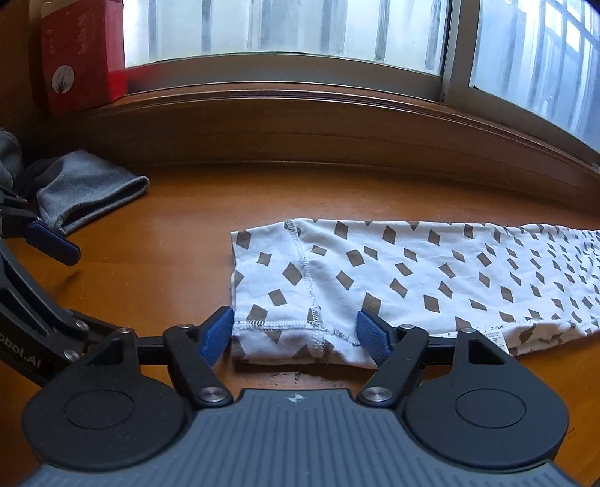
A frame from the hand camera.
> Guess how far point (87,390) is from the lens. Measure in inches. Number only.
1.8
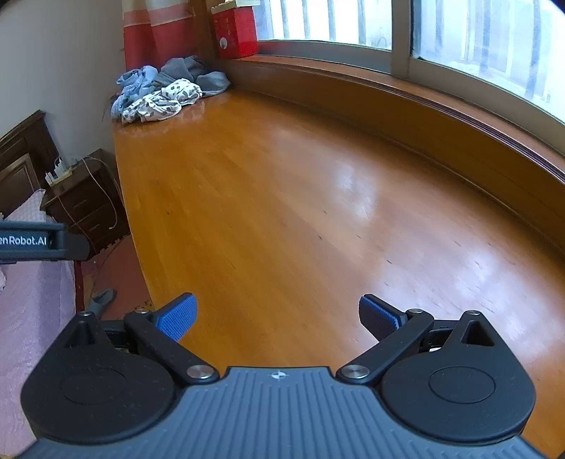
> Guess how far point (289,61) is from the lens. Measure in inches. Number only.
21.0
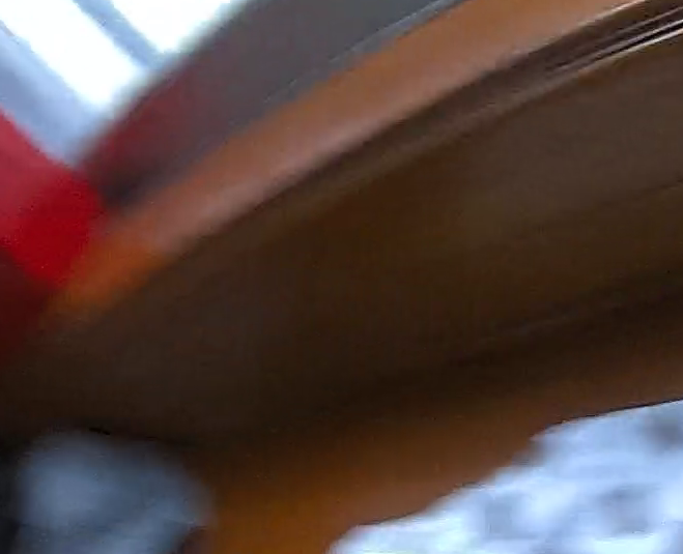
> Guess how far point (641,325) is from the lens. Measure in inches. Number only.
9.2
